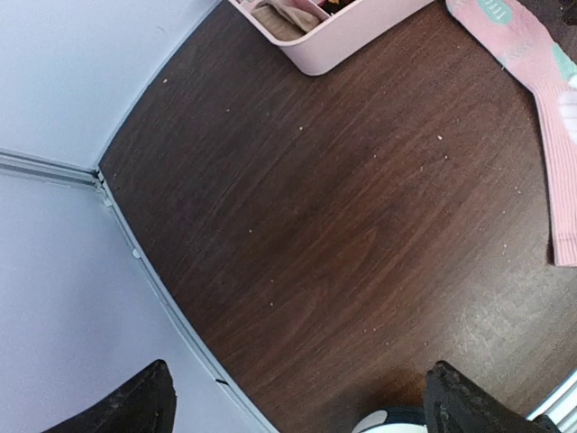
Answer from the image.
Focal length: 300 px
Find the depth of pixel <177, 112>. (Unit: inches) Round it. 16
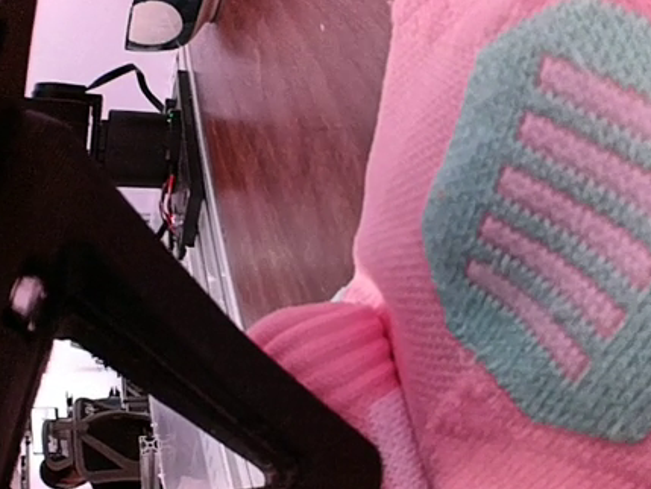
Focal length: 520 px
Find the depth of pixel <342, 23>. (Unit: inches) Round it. 5
